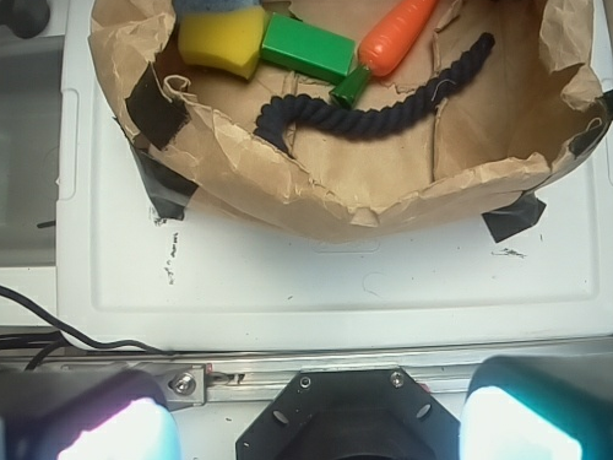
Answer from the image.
Report the depth value at the carrot at x=400, y=27.
The camera is 28.0 cm from the carrot at x=400, y=27.
How much distance lies between the white lid at x=335, y=270 and the carrot at x=400, y=27, point to point?
17.3 cm
Compare the depth of point x=500, y=266 and point x=532, y=118. Which is farther?
It's point x=500, y=266.
Quick one: depth of the white lid at x=335, y=270?
It's roughly 28.3 cm from the lens.
What is the Euclidean distance between point x=532, y=118 and point x=500, y=266?
Somewhere around 10.6 cm.
